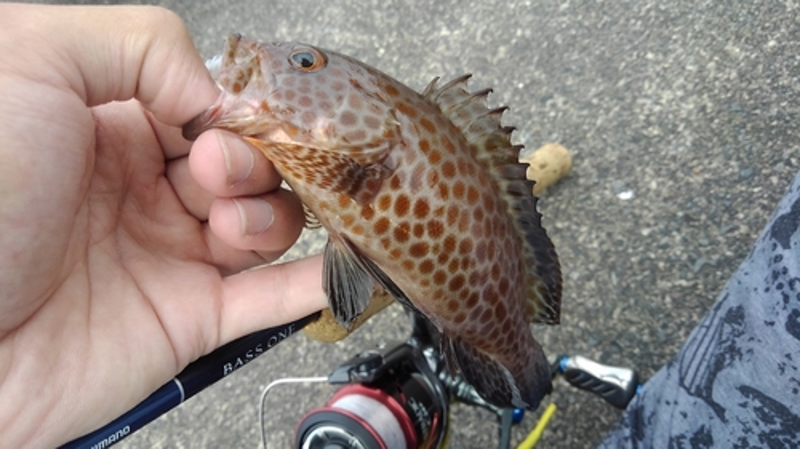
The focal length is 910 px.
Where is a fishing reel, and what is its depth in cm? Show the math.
Location: (423, 397)
Endpoints: (263, 413), (637, 377)
Apparent size = √((637 - 263)² + (413 - 377)²) = 376 px
Real size ≈ 13.5 cm
Depth = focal length · real size / apparent size = 910 · 13.5 / 376 = 32.7 cm
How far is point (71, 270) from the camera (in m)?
0.271
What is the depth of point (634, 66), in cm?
46.5
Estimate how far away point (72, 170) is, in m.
0.255
